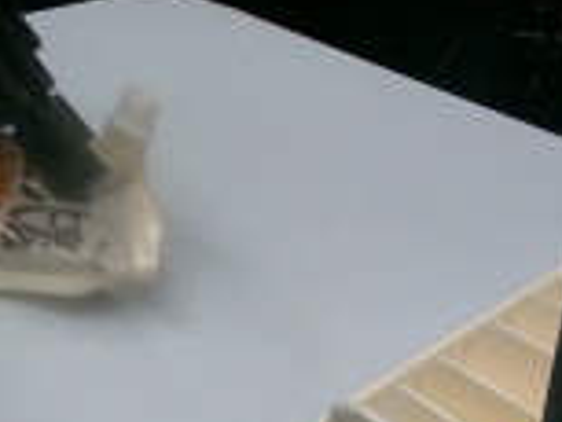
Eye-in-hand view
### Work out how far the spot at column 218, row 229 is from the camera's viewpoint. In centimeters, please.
41.6

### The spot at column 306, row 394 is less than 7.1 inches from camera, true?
No.

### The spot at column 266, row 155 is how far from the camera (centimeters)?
49.7

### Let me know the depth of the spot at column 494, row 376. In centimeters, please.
27.3

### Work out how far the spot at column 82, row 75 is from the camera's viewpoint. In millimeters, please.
570

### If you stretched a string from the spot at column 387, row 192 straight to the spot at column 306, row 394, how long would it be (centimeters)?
18.2

